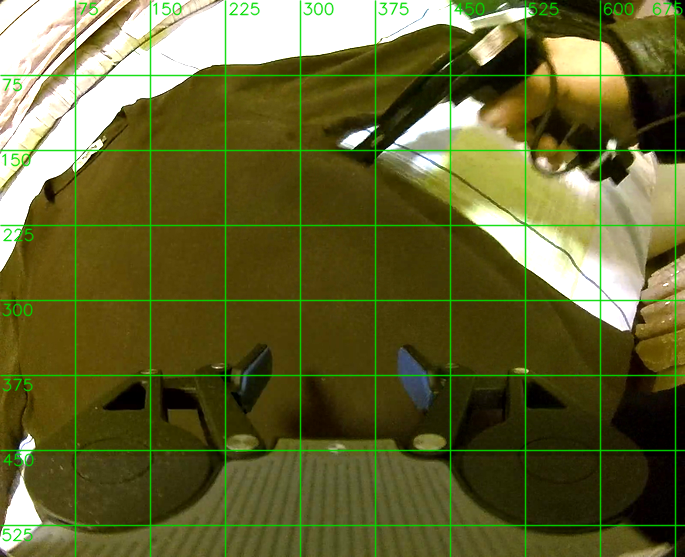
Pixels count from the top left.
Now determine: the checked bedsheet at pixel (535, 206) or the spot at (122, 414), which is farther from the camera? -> checked bedsheet at pixel (535, 206)
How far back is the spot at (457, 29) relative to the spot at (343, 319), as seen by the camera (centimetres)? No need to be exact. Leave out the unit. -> 11
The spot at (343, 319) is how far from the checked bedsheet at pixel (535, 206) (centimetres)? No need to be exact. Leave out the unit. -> 20
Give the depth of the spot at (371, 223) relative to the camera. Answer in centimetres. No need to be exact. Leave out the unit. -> 24
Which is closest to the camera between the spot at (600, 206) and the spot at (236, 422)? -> spot at (236, 422)
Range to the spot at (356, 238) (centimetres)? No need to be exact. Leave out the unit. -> 24
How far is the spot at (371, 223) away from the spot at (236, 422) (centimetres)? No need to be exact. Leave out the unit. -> 19
